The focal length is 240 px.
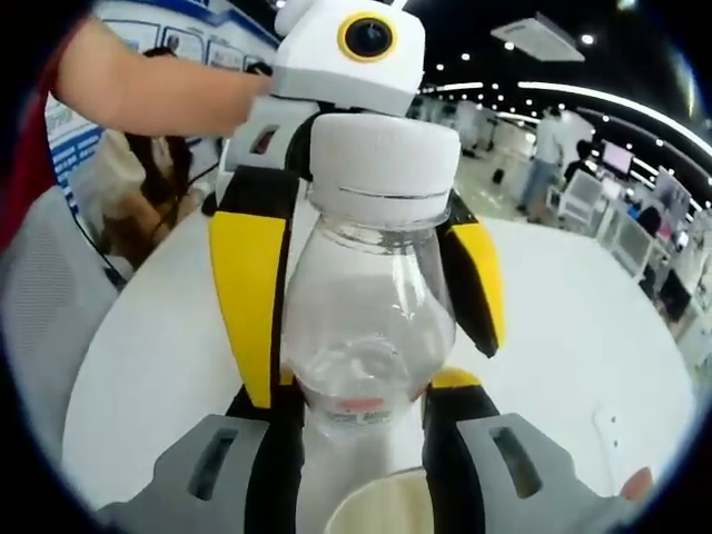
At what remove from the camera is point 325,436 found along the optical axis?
0.422ft

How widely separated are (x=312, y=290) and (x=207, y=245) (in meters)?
0.316

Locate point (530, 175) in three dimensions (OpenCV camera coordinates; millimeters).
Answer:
(2278, -1176, 2424)

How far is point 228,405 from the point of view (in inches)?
5.27

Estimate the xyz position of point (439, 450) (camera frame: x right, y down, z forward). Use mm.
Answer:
(25, 60, 54)

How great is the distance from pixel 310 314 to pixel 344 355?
15mm

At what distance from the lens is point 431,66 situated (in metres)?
3.573

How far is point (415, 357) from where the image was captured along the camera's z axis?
0.217 ft

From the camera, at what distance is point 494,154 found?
12.403 feet

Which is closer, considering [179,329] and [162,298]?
[179,329]

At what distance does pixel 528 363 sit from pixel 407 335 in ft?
0.704

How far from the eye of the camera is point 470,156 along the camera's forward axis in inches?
169.39

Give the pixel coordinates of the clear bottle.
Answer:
(365, 323)

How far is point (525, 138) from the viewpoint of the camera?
320.8 cm

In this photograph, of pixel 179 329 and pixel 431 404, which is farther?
pixel 179 329

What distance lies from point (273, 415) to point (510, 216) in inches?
135.59

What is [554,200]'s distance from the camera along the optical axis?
1884mm

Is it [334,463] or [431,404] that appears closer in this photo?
[431,404]
